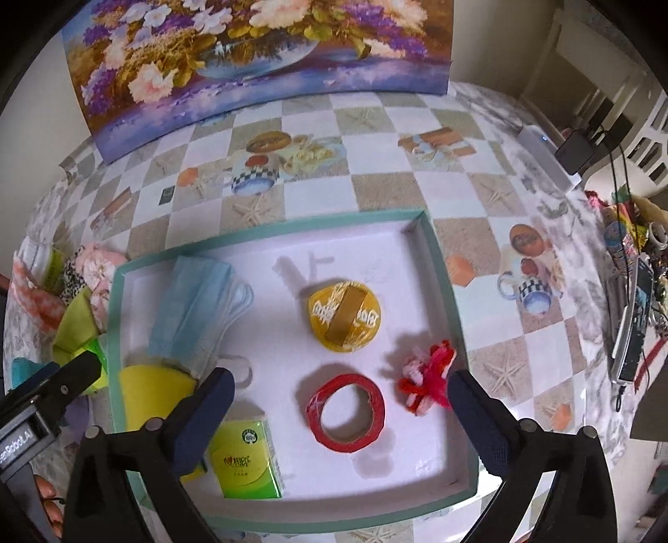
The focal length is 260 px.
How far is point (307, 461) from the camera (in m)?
0.162
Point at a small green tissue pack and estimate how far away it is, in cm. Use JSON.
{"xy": [246, 459], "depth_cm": 14.0}
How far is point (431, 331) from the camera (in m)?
0.188
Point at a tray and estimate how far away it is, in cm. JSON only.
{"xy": [442, 267], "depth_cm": 17.7}
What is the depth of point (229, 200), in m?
0.227
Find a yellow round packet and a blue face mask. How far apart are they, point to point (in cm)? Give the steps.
Yellow round packet: pixel (344, 319), depth ~ 17.4 cm
Blue face mask: pixel (192, 309), depth ~ 17.0 cm
Difference in the image plane ~ 11.3 cm
Depth difference = 17.4 - 17.0 = 0.4 cm
Distance = sqrt(difference in the image plane**2 + depth difference**2) = sqrt(11.3**2 + 0.4**2) = 11.3 cm
